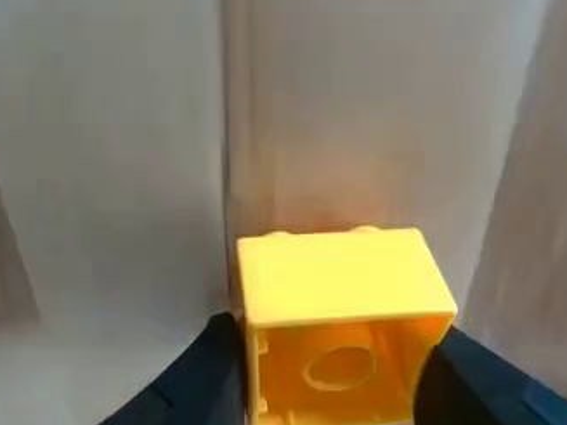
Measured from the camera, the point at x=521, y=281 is 0.123 m away.
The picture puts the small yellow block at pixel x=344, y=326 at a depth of 0.094 m.
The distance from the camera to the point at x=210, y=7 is 0.077 m.
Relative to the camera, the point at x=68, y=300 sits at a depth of 0.100 m.
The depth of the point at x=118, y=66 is 0.079 m.
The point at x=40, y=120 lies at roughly 0.080 m from the camera.
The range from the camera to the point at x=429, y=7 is 0.084 m.
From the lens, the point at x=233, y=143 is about 0.089 m away.
